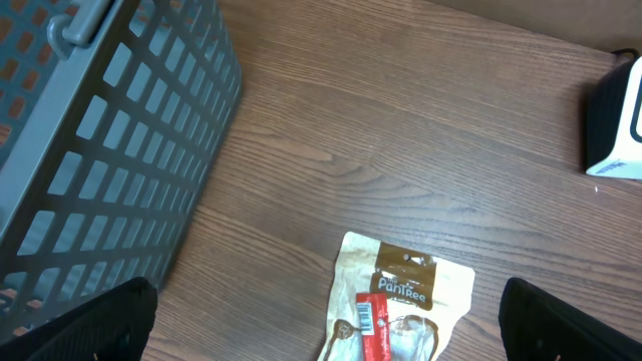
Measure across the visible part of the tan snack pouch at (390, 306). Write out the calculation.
Physical size ≈ 14.5 cm
Edges: (330, 295), (458, 319)
Apparent size = √((458 - 330)² + (319 - 295)²) = 130 px
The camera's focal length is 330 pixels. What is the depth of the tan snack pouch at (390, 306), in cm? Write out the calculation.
Depth = focal length × physical size / apparent size = 330 × 14.5 / 130 = 36.8 cm
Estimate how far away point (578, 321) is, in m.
0.065
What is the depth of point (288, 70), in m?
0.445
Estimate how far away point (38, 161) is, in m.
0.147
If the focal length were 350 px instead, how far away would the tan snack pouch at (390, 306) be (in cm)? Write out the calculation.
Depth = focal length × physical size / apparent size = 350 × 14.5 / 130 = 39.0 cm
